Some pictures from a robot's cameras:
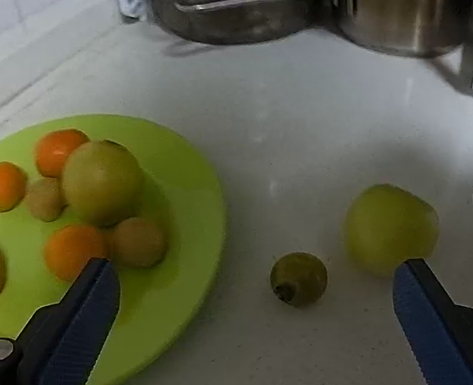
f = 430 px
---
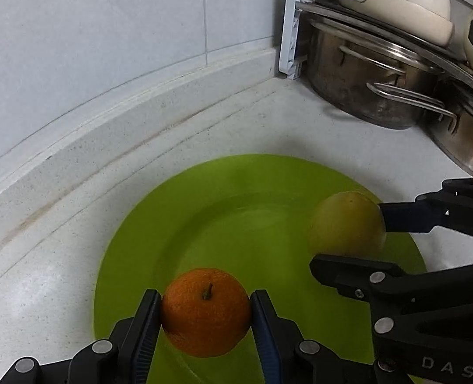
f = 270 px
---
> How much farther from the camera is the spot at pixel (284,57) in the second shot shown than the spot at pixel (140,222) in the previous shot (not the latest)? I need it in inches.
4.4 in.
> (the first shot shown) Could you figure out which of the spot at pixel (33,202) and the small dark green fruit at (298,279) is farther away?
The spot at pixel (33,202).
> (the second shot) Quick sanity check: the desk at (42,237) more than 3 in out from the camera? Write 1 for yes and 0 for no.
1
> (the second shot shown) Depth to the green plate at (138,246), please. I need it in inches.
6.1 in.
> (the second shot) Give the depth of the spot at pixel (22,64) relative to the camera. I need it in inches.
5.2 in.
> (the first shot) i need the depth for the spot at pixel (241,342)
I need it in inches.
8.1 in.
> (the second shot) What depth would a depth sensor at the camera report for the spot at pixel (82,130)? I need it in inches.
7.7 in.
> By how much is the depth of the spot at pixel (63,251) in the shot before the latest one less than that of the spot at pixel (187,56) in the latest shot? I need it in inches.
1.8 in.
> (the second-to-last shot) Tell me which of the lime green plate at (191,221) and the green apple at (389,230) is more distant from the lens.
The lime green plate.
